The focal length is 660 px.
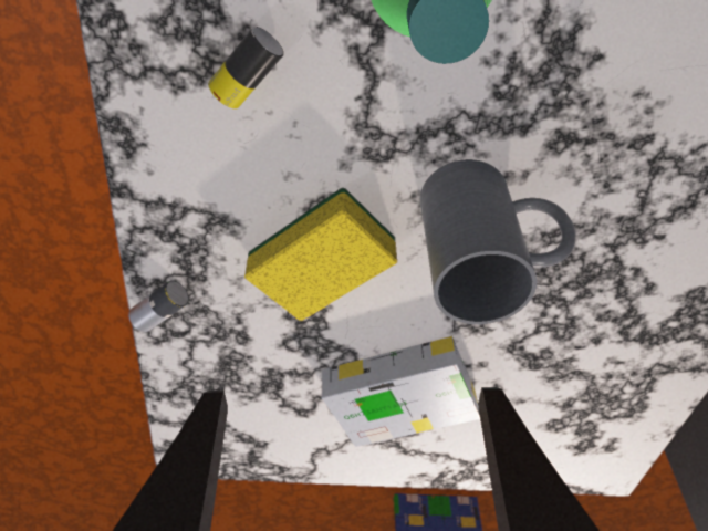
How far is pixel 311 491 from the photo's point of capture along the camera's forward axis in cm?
255.0

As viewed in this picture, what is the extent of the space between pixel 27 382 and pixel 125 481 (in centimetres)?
62.4

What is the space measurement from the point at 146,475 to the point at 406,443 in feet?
6.449

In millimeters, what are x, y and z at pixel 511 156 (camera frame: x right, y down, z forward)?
(120, -83, 503)

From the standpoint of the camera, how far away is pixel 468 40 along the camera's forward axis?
0.823ft

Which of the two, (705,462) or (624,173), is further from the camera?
(705,462)

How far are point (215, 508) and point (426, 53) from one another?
265.4 cm

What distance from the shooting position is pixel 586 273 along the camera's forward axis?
1.923ft

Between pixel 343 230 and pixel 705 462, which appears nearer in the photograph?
pixel 343 230

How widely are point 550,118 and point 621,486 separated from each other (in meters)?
0.560

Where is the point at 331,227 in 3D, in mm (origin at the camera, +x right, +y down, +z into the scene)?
(-17, -29, 505)

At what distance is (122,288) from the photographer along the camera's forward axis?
180.8 cm

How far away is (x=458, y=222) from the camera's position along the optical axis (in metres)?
0.453

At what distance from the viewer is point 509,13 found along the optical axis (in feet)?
1.408

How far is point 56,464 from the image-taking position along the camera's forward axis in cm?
239.2

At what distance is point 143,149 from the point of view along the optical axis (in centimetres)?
49.5
